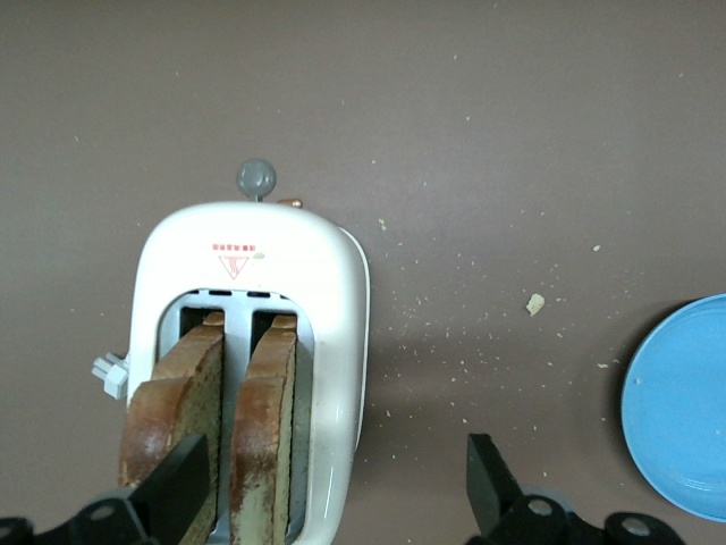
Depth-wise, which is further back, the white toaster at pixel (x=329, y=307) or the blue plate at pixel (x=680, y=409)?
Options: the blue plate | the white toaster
the blue plate
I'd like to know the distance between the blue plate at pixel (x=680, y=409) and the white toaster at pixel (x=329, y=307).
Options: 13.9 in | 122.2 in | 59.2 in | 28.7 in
13.9 in
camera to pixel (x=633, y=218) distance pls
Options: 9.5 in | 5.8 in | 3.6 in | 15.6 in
15.6 in
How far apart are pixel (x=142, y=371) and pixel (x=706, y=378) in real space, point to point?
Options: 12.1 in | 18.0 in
18.0 in
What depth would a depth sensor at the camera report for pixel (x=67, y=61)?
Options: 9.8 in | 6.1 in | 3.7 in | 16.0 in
16.0 in
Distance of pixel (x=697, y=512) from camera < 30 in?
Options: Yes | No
Yes
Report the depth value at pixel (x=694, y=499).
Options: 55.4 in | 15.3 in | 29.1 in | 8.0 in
15.3 in
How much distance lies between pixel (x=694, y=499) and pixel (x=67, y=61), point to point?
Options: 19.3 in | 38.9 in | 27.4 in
27.4 in
